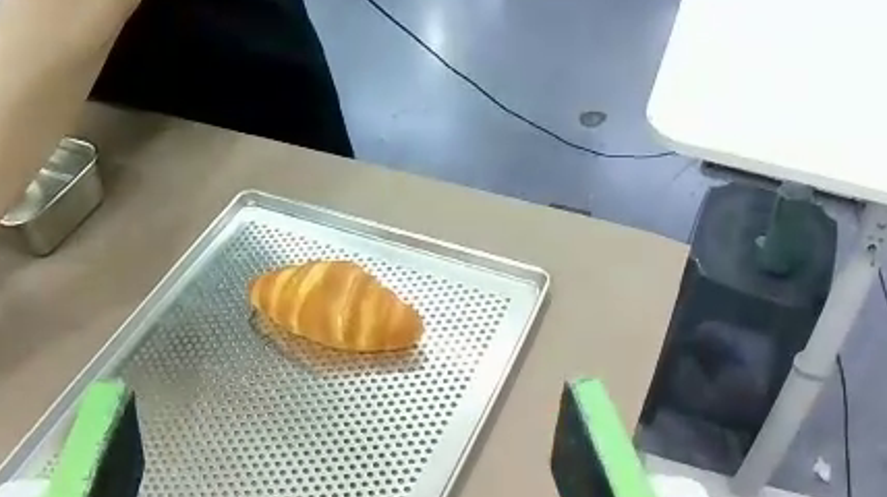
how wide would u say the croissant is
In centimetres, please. Best guess: 6.5 centimetres.
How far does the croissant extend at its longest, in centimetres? Probably 12.2 centimetres.
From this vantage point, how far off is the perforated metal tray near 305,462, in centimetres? The depth is 49.5 centimetres.
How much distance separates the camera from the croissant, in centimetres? Around 54.5 centimetres.
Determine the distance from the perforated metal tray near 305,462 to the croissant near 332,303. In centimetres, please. Roughly 11.8 centimetres.
